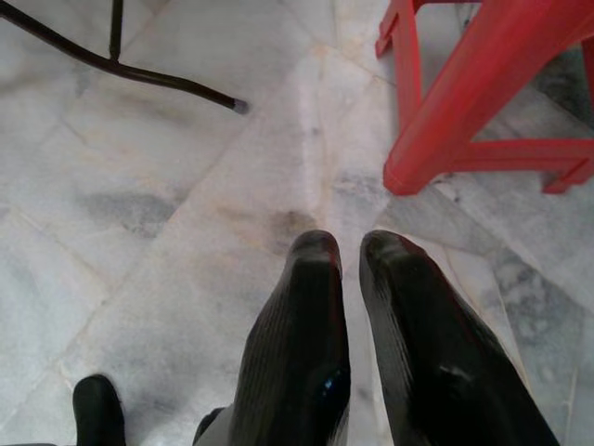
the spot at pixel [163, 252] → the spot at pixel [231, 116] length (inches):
11.7
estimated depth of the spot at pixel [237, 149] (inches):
28.9
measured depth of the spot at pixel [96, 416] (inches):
22.9
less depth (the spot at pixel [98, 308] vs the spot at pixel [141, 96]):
spot at pixel [98, 308]
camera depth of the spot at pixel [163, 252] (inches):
27.2
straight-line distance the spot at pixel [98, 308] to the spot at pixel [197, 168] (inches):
12.2
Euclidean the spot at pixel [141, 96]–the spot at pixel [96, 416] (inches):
23.5
